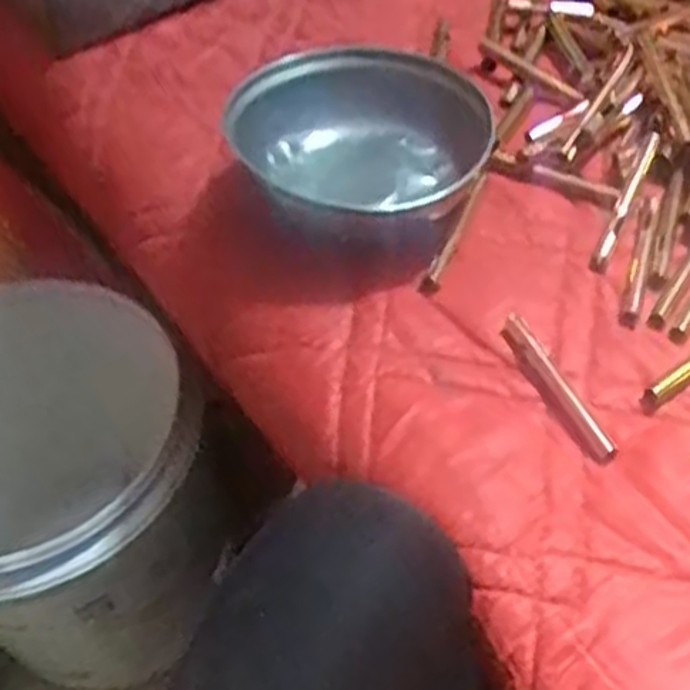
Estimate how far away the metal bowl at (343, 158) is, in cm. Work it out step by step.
Opposite edges: (223, 135), (496, 135)
True size ≈ 14.7 cm
Size in pixels = 496 - 223 = 273 px
Focal length ≈ 930 px
Depth = focal length · true size / size in pixels = 930 · 14.7 / 273 = 50.1 cm
